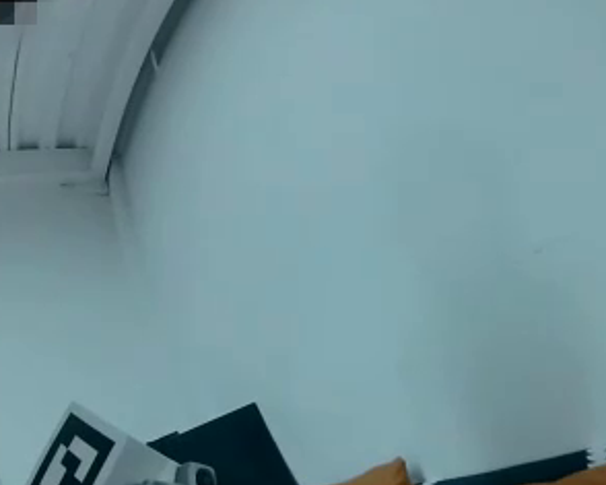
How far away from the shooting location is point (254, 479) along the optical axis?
84.8cm

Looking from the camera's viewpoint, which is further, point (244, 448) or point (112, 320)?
point (112, 320)

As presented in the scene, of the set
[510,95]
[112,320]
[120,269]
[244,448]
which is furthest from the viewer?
[120,269]

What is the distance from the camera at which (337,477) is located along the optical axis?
0.748 m

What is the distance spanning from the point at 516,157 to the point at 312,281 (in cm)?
54.3

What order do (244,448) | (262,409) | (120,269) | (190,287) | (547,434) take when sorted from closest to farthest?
1. (547,434)
2. (244,448)
3. (262,409)
4. (190,287)
5. (120,269)

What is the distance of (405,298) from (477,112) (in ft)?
1.265

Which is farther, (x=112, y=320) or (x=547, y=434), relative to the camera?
(x=112, y=320)

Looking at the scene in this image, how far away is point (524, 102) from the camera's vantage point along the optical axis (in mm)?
460

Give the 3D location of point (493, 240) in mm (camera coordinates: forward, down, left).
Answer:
(486, -20, -325)

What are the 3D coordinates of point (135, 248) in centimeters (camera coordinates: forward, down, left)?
(188.9, -0.4, 99.2)

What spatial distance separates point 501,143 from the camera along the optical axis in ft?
1.596

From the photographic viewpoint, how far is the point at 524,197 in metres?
0.451

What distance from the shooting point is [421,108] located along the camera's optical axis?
1.991ft

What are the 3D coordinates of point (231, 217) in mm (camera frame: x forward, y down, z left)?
(1088, -84, 232)

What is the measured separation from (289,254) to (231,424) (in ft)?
1.964

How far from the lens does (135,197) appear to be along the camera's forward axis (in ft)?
6.194

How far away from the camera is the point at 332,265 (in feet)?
2.489

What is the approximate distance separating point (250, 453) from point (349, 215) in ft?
2.704

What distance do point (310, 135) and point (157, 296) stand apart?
1.241 meters

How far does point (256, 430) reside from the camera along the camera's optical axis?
38.37 inches

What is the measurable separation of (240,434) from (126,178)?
175.0 cm

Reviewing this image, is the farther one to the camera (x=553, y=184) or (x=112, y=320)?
(x=112, y=320)
